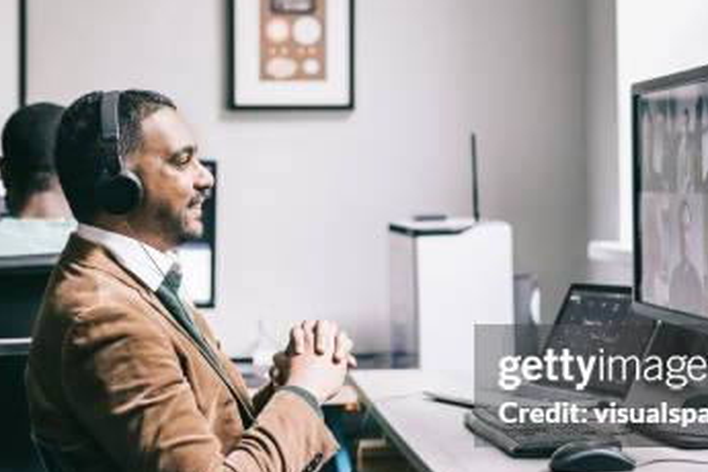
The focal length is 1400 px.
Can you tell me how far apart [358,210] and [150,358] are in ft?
6.94

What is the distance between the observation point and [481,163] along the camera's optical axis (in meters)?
3.83

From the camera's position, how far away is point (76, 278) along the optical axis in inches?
71.6

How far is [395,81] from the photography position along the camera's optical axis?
3.81 metres

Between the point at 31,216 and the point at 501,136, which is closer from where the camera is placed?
the point at 31,216

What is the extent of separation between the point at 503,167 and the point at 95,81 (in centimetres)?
113

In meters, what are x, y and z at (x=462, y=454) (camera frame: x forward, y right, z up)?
(2.00, 0.16, -0.31)

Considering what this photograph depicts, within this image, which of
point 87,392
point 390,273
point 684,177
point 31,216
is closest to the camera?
point 87,392

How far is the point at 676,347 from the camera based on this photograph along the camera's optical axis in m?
2.41

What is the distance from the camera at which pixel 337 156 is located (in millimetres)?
3809

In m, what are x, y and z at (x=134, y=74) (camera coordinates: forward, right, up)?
(3.78, -0.59, 0.43)

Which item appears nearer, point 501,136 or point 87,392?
point 87,392

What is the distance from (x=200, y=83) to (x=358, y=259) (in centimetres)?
64

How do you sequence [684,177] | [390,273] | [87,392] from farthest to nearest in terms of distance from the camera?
[390,273]
[684,177]
[87,392]

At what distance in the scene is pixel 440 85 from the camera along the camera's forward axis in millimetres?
3818

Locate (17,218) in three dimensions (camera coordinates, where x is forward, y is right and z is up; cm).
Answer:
(299, -72, 4)

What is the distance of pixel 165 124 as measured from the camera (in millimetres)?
1986

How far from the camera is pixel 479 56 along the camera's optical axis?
383 centimetres

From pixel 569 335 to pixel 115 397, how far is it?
121 cm

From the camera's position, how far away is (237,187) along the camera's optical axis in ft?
12.5

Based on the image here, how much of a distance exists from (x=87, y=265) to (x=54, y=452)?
247mm

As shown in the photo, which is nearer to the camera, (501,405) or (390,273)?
(501,405)

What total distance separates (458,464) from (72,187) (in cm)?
65
